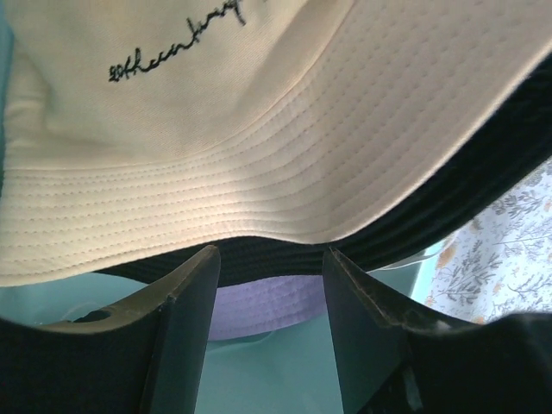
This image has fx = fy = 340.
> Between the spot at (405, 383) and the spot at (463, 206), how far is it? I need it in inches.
4 in
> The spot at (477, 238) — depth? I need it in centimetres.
41 cm
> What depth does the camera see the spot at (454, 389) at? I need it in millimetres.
49 mm
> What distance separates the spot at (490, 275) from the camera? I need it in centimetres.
46 cm
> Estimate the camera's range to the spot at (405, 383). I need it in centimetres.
6 cm
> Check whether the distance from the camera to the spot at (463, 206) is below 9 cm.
No
